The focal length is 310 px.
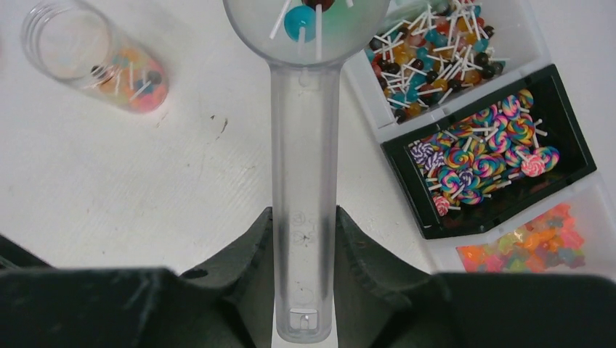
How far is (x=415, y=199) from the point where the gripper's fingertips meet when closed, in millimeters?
224

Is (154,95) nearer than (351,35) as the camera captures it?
No

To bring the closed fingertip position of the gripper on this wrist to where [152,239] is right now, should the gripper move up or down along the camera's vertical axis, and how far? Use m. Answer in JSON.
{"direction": "down", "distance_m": 0.053}

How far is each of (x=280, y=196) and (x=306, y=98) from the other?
1.51 inches

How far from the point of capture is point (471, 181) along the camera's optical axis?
0.35 metres

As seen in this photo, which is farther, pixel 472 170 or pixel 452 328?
pixel 472 170

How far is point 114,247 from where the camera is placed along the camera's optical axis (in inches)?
13.61

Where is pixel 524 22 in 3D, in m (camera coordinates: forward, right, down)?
(0.308, 0.214, -0.154)

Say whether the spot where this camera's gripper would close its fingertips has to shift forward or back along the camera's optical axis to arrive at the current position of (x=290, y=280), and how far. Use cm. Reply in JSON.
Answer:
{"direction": "back", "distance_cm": 2.4}

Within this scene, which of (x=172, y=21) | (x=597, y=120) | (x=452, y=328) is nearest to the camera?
(x=452, y=328)

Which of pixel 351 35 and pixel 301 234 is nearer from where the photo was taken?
pixel 351 35

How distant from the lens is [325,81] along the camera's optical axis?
0.365ft

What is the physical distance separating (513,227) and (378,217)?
0.14 meters

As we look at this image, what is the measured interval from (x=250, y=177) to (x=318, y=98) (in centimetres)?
26.0

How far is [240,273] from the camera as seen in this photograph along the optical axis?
2.89 inches

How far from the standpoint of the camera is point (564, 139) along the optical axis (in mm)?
324

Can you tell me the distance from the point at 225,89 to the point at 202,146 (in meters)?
0.07

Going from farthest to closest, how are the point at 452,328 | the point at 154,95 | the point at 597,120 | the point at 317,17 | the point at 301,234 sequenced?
1. the point at 597,120
2. the point at 154,95
3. the point at 301,234
4. the point at 317,17
5. the point at 452,328

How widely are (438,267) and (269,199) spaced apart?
20.7cm

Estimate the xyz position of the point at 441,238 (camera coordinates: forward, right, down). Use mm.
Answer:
(337, 143, 67)

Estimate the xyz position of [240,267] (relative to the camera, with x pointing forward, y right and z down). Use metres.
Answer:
(0.078, -0.017, 0.023)

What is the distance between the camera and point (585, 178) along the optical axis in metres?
0.32

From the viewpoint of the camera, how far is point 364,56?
0.32 metres

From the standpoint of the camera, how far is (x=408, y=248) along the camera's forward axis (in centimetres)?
38.0

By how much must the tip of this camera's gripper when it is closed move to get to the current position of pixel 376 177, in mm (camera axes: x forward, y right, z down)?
(227, 83, -17)

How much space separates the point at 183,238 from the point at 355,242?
0.995ft

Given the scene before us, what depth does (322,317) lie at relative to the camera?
0.13 m
